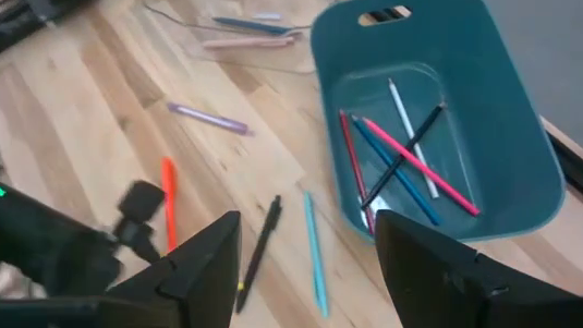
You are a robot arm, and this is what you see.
Tell me the distance from the camera to the point at (537, 89).
(A) 239.2 cm
(B) 137.7 cm
B
Camera-to-point at (149, 245) range?
(A) 34.7 cm
(B) 50.4 cm
A
Compared with the point at (183, 174), is the point at (432, 239) farther from the camera?
(A) Yes
(B) No
B
